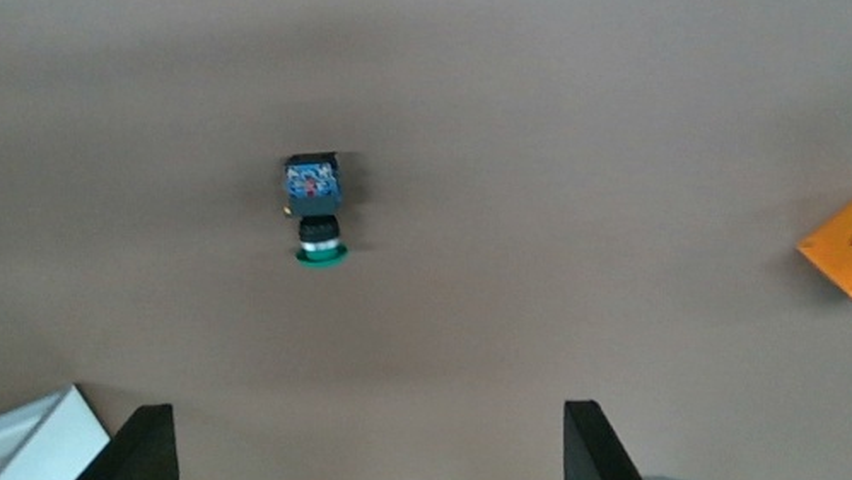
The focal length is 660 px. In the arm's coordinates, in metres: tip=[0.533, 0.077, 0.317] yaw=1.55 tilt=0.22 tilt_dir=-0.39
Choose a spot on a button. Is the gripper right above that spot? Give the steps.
Button: at (315, 209)
Where the gripper would land: (429, 117)
Offset right in the picture ≈ -0.077 m
Offset up in the picture ≈ -0.059 m
Picture right, in the arm's axes = (cos(yaw), sin(yaw)) = (cos(1.55), sin(1.55)) = (0.021, 1.000)
Picture up, in the arm's axes = (-sin(yaw), cos(yaw)) = (-1.000, 0.021)
Move = offset right × picture right + offset up × picture up = -0.077 × (0.021, 1.000) + (-0.059) × (-1.000, 0.021) = (0.057, -0.078) m
Goal = tip + move = (0.533, 0.077) + (0.057, -0.078) = (0.590, -0.001) m
Distance to move = √(0.057² + (-0.078)²) = 0.097 m
Lined up (within 0.02 m)? 0.097 ≥ 0.02, so no
